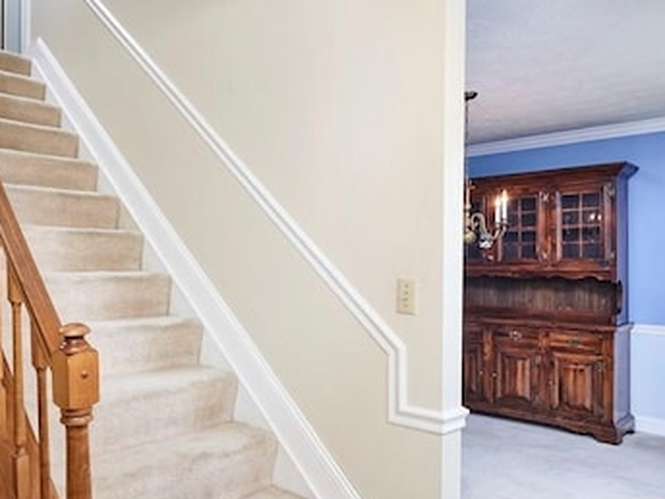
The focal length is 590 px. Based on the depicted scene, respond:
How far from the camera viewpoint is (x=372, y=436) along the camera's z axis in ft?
6.55

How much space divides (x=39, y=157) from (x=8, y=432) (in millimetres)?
1731

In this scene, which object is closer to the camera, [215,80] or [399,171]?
[399,171]

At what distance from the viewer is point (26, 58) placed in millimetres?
3751

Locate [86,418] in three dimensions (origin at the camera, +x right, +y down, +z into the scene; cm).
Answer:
(-49, 34, 111)

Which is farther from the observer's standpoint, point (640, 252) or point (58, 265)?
point (640, 252)

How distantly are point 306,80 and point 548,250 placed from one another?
3.49m

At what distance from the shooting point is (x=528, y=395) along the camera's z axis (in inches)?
199

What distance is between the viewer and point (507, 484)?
3.64 meters

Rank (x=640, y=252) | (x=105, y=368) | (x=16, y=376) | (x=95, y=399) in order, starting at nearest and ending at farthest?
(x=95, y=399)
(x=16, y=376)
(x=105, y=368)
(x=640, y=252)

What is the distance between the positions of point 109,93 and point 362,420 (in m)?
2.30

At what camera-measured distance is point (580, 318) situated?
4.88 metres

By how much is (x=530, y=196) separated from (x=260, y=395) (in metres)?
3.61

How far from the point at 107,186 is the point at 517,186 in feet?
11.6

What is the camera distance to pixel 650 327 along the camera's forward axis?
5022 mm

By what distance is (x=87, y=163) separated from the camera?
3.09 meters

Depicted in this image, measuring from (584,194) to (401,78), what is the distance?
11.5ft

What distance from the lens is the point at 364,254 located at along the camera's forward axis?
204 centimetres

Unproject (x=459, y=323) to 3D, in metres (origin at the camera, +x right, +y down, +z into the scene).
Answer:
(0.39, 0.24, 1.95)

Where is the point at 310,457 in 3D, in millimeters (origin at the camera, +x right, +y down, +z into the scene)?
(-90, 762, 2151)

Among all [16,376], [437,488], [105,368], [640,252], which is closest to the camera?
[16,376]

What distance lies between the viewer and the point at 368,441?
2.01m
